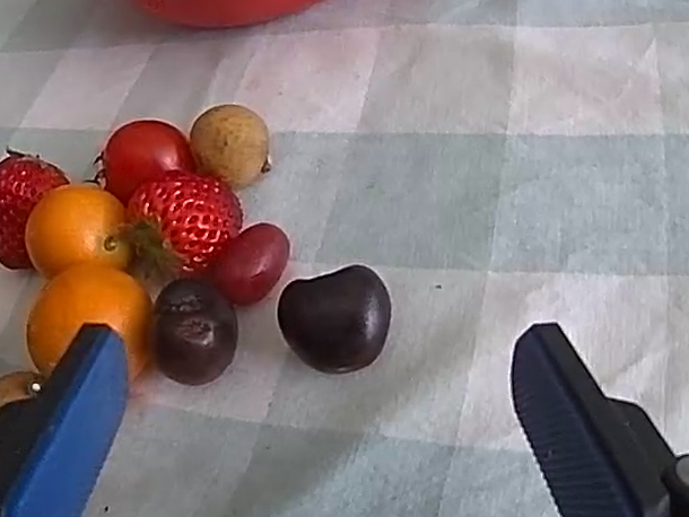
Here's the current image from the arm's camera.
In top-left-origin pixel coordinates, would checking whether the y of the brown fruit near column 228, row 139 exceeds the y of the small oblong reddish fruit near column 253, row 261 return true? No
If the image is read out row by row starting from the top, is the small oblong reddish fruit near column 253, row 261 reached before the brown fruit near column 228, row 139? No
